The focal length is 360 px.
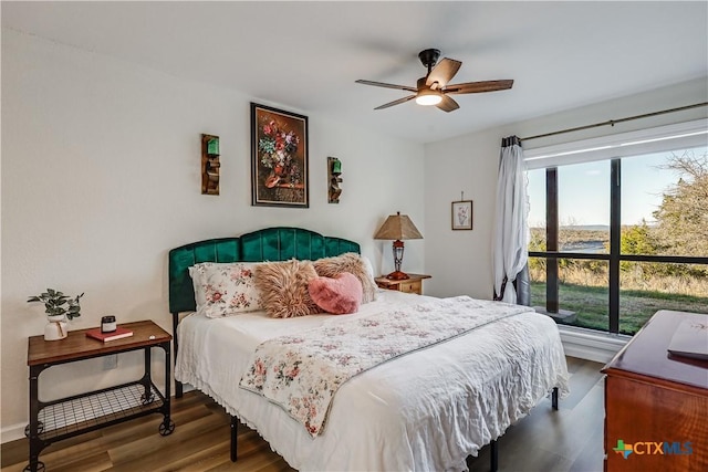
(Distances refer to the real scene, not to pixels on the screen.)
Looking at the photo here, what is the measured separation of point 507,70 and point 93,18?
2.77 meters

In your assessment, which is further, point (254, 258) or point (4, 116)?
point (254, 258)

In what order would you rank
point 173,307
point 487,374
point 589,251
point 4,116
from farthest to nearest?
point 589,251 > point 173,307 > point 4,116 > point 487,374

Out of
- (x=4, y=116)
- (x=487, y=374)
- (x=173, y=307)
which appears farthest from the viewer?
(x=173, y=307)

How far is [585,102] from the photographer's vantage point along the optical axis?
347 centimetres

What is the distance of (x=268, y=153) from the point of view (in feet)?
11.0

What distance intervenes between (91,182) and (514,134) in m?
4.06

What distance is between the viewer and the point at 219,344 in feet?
7.38

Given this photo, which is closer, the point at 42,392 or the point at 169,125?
the point at 42,392

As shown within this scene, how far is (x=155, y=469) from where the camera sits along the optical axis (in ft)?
6.37

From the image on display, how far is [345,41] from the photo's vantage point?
2.32m

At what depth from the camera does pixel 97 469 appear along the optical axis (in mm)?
1948

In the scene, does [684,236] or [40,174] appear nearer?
[40,174]

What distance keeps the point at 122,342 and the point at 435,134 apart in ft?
12.7

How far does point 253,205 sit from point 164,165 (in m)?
0.79

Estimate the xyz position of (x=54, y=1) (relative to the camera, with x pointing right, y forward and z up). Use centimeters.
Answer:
(-160, 192, 126)

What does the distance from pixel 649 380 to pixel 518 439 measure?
147cm

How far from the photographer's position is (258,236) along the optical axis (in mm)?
3236

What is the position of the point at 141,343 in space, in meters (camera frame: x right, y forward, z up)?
(-1.28, 2.15, -0.64)

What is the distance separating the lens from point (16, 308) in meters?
2.20

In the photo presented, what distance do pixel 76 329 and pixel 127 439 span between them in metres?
0.79

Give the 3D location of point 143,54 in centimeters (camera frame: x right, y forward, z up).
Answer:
(-146, 248, 126)

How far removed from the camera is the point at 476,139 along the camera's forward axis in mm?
4418
